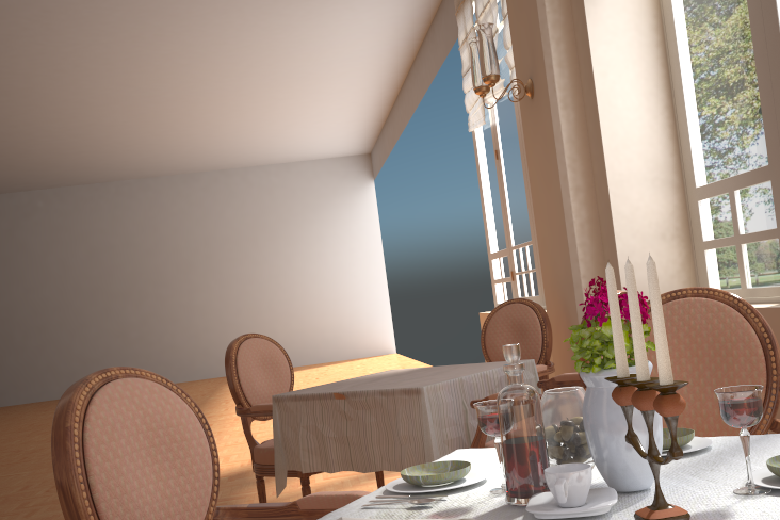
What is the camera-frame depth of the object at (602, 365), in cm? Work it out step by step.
Edges: (606, 282), (604, 481)
Actual size across the line of sight ≈ 28.0 cm
Size in pixels = √((606 - 604)² + (481 - 282)²) = 199 px
Focal length ≈ 940 px
Depth = focal length × actual size / size in pixels = 940 × 28.0 / 199 = 132.3 cm
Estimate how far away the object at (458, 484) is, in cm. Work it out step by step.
Edges: (385, 489), (484, 482)
Actual size across the line of sight ≈ 16.2 cm
Size in pixels = √((484 - 385)² + (489 - 482)²) = 99 px
Depth = focal length × actual size / size in pixels = 940 × 16.2 / 99 = 153.8 cm
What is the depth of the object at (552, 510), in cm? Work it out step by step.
Edges: (526, 508), (617, 499)
Actual size across the line of sight ≈ 12.1 cm
Size in pixels = √((617 - 526)² + (508 - 499)²) = 91 px
Depth = focal length × actual size / size in pixels = 940 × 12.1 / 91 = 125.0 cm
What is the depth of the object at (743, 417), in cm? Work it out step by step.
Edges: (738, 385), (742, 495)
Actual size across the line of sight ≈ 14.3 cm
Size in pixels = √((742 - 738)² + (495 - 385)²) = 110 px
Depth = focal length × actual size / size in pixels = 940 × 14.3 / 110 = 122.2 cm
